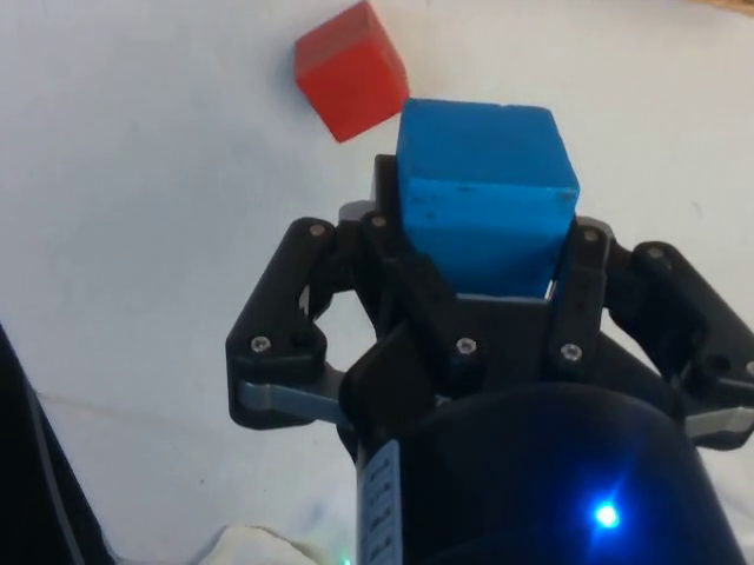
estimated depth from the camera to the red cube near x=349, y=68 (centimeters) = 39
